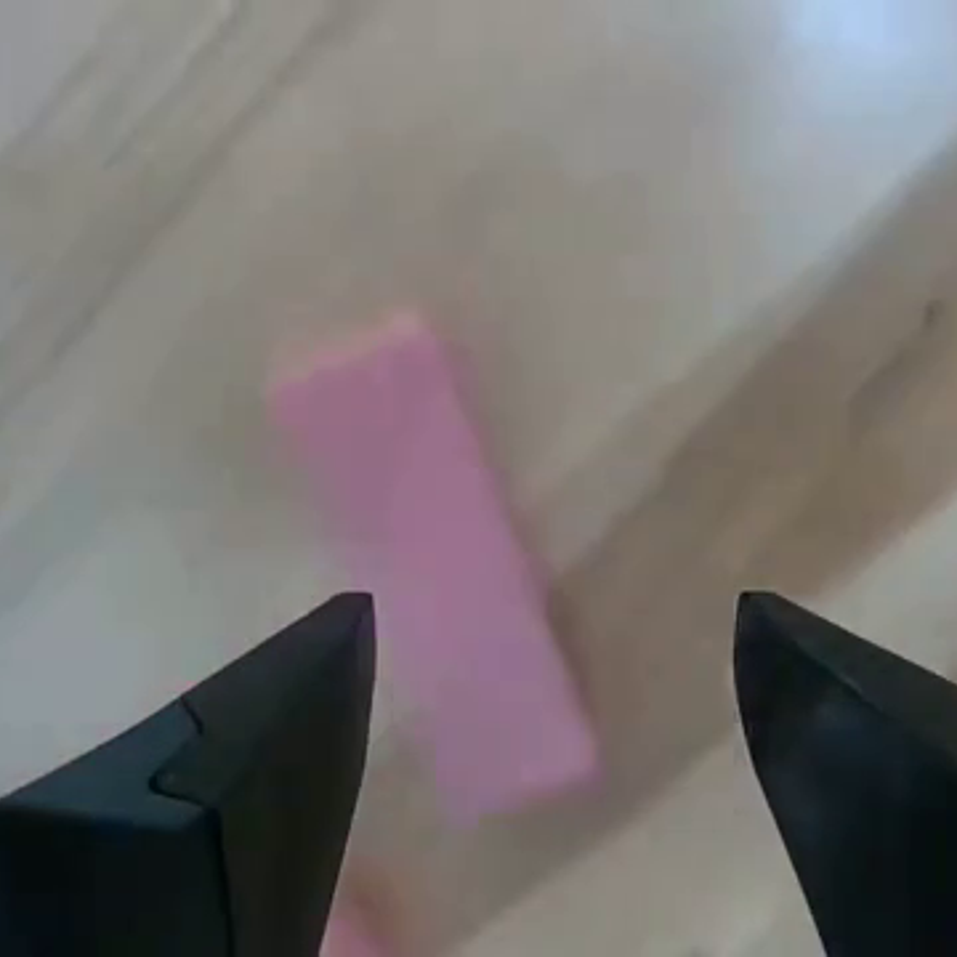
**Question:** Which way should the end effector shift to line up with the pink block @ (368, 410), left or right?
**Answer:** left

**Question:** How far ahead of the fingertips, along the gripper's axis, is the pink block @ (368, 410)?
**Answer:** 2.8 centimetres

